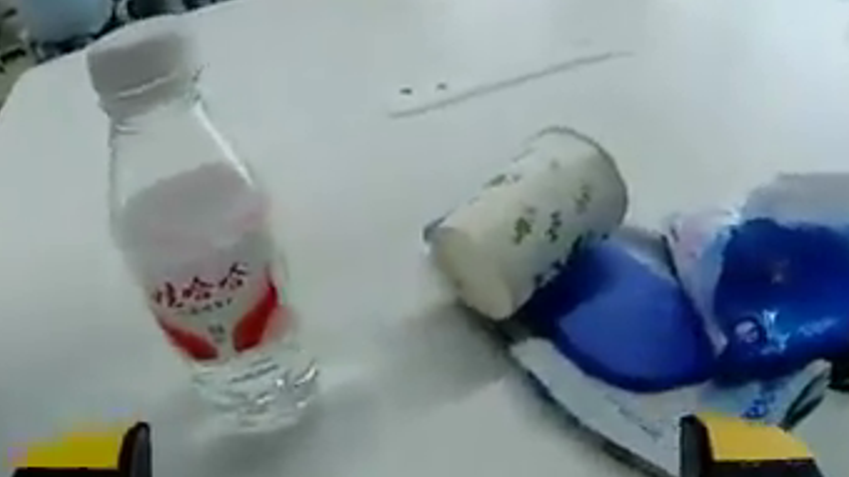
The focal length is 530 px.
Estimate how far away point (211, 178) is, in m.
0.15
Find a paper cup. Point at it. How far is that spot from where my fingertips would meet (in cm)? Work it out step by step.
Where the fingertips would meet: at (387, 408), depth ≈ 12.4 cm
Paper cup: at (555, 201), depth ≈ 22.8 cm
Forward = object depth − fingertip depth = 22.8 − 12.4 = 10.4 cm
Right of the fingertips ≈ 7.3 cm
Down from the fingertips ≈ -5.2 cm
Straight-line distance = √(forward² + right² + down²) = √(10.4² + 7.3² + (-5.2)²) = 13.7 cm
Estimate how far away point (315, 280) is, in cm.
30.0
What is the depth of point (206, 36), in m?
0.72
